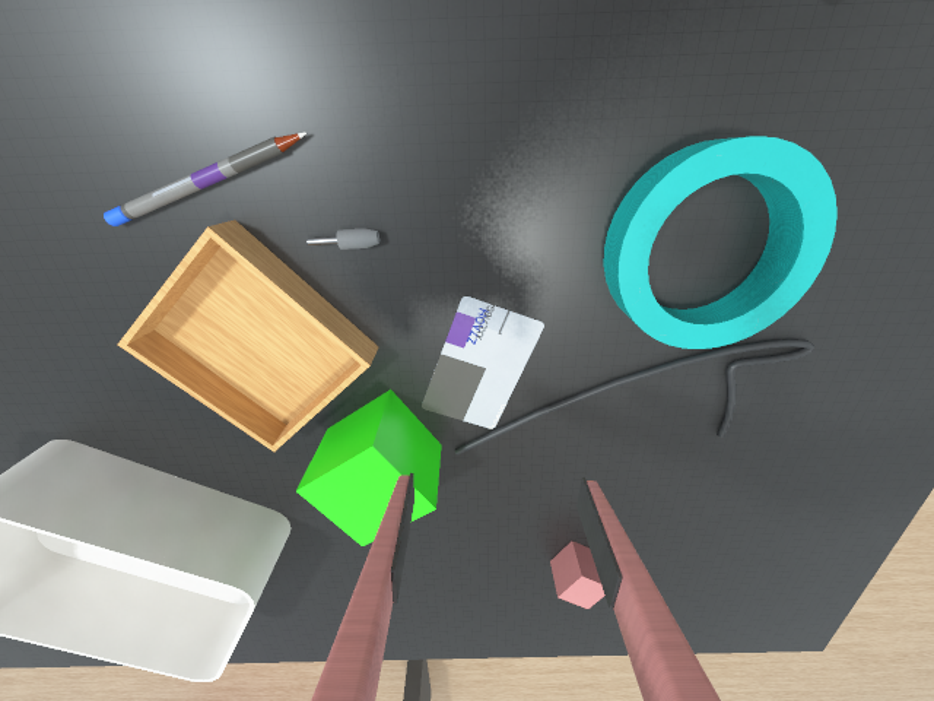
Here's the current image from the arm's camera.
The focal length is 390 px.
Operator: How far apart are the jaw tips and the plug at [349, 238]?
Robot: 5.8 in
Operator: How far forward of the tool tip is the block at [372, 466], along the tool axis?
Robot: 2.3 in
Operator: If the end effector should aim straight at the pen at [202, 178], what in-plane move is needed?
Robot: 5.7 in left, 4.1 in up
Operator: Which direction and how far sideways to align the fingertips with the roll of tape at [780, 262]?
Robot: 6.2 in right
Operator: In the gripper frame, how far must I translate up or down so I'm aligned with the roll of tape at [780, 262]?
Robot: 2.5 in up
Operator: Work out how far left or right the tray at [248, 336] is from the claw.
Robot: 5.8 in left
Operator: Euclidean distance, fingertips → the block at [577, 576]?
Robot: 8.4 in
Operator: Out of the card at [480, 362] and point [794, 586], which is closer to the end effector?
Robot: the card at [480, 362]
